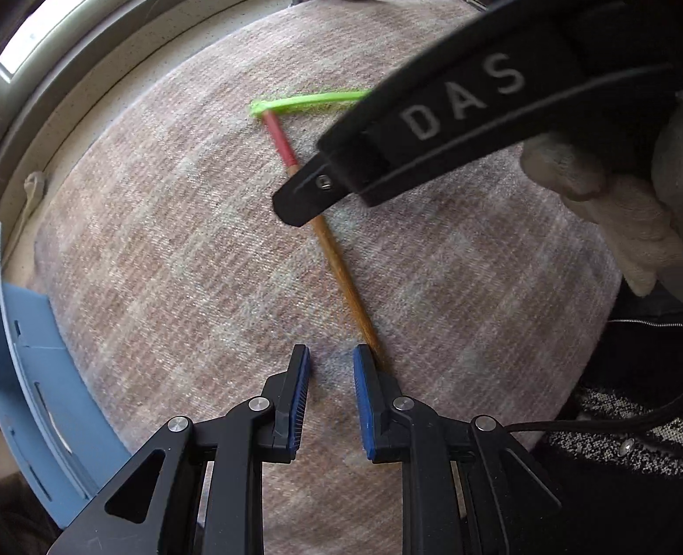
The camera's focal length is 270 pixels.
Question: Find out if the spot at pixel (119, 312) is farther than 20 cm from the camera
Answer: no

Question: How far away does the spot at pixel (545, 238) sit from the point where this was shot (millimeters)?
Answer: approximately 115 mm

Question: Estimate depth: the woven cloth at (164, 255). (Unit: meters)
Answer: approximately 0.105 m

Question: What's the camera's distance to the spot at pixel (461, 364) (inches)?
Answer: approximately 4.1 in

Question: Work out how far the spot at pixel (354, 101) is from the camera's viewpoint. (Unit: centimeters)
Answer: approximately 11.6 cm

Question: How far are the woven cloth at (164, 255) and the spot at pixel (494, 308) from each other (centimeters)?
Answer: approximately 15.3 cm

